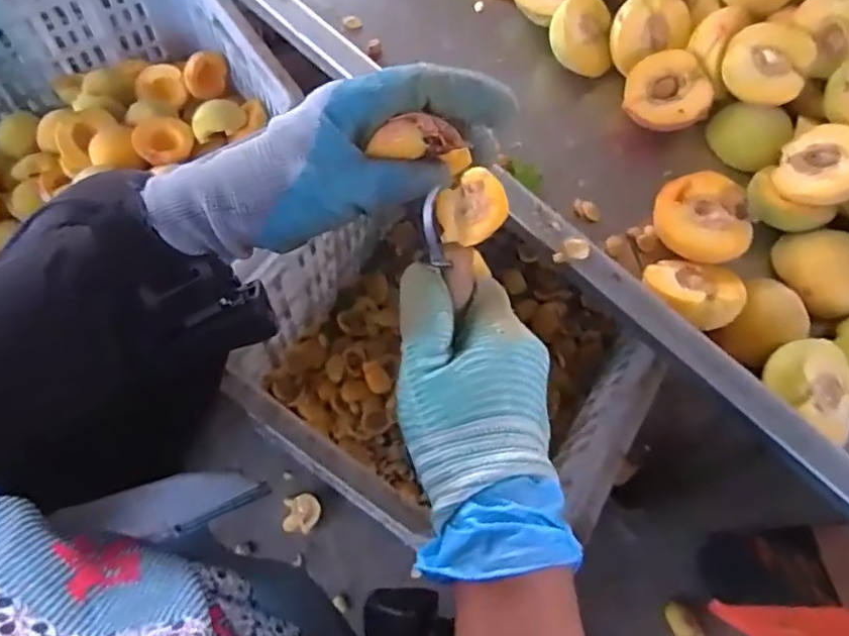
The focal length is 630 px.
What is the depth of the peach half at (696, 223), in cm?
41.0
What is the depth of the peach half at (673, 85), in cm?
45.5
